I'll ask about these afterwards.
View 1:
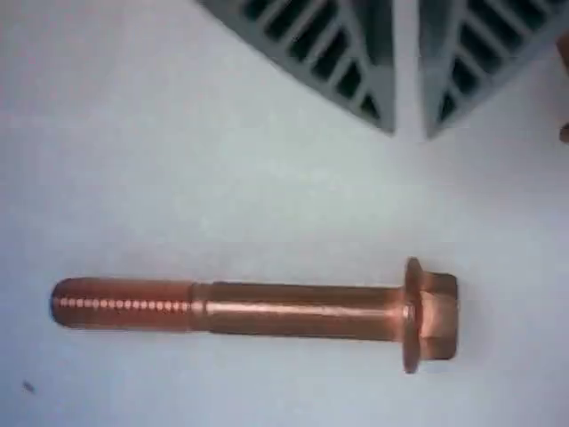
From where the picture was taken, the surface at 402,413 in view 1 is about 0.170m away.
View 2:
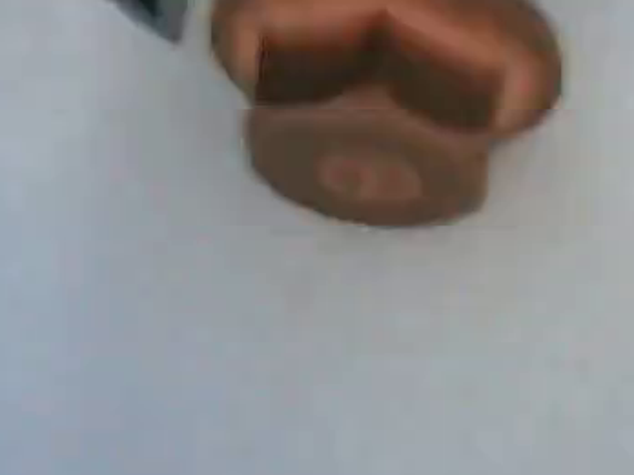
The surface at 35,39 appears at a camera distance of 0.135m.
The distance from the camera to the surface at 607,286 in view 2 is 0.154m.
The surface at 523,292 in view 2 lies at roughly 0.154m from the camera.
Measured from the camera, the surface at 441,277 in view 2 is 0.153m away.
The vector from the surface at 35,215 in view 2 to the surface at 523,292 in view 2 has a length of 0.089m.
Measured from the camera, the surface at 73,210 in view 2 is 0.148m away.
